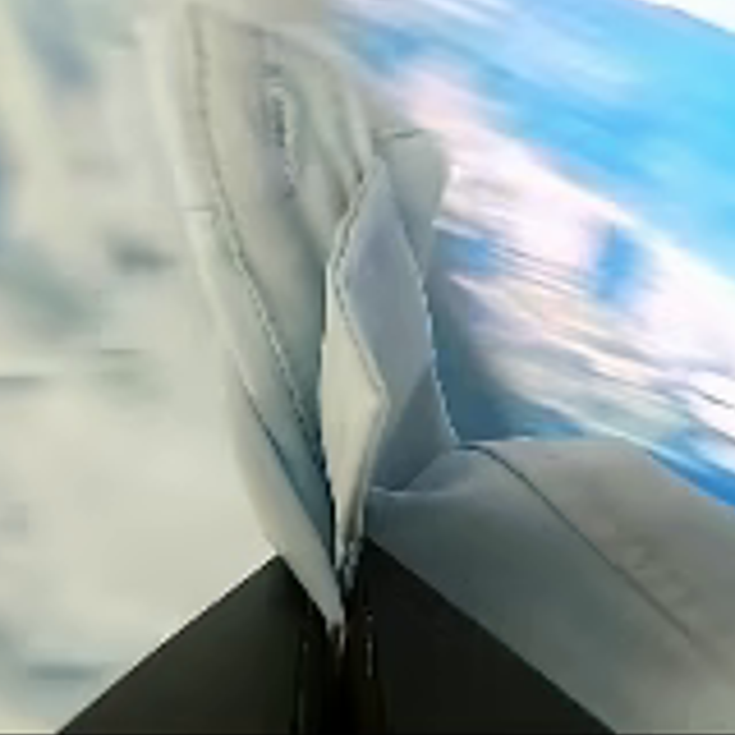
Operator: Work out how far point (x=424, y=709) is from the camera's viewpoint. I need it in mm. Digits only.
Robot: 109
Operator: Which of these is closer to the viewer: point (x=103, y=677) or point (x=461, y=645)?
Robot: point (x=461, y=645)
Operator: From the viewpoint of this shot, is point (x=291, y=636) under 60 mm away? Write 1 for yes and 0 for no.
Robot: 0
